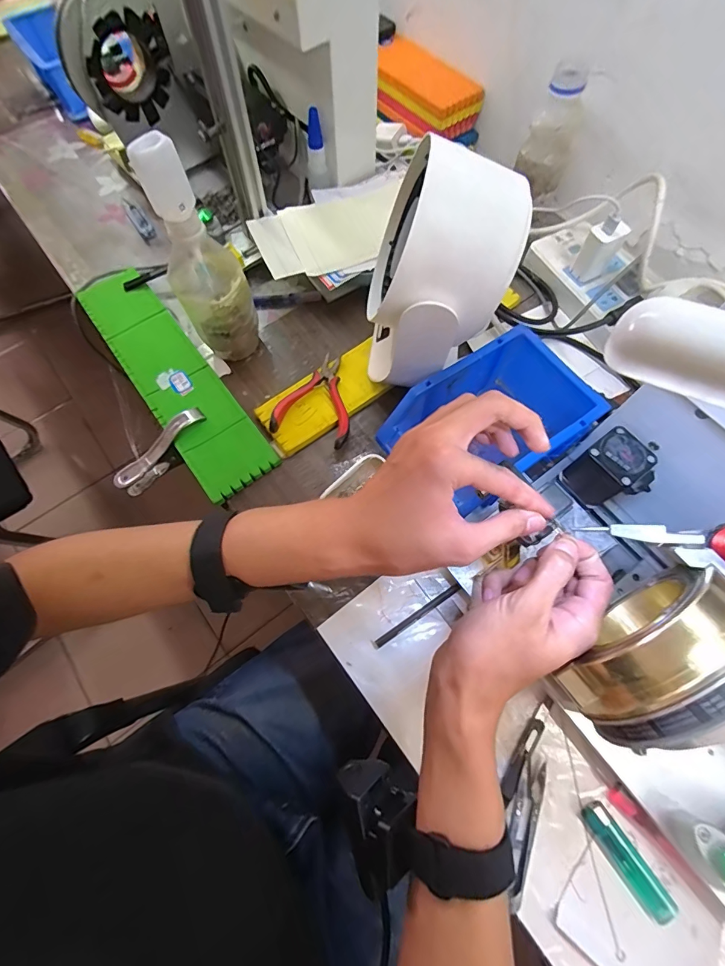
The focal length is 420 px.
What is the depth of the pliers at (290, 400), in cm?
46.2
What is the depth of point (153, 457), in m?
0.455
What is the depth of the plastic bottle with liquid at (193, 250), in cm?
42.2
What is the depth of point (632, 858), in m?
0.315
